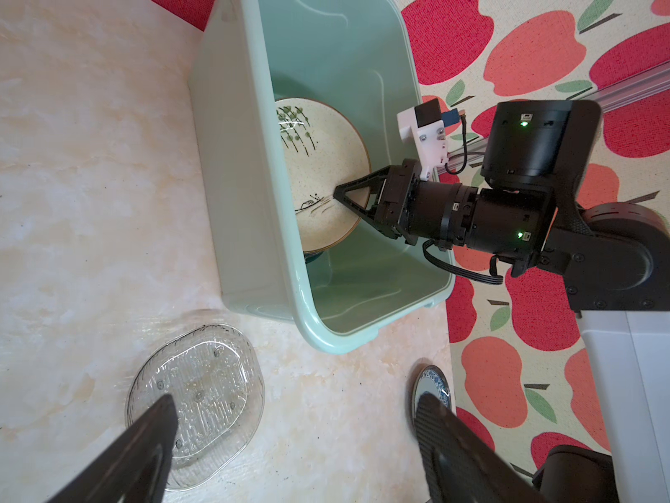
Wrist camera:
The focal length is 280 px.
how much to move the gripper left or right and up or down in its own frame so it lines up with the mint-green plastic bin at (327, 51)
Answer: 4.8 cm to the right / 14.0 cm up
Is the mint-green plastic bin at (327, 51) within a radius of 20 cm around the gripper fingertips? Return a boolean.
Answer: false
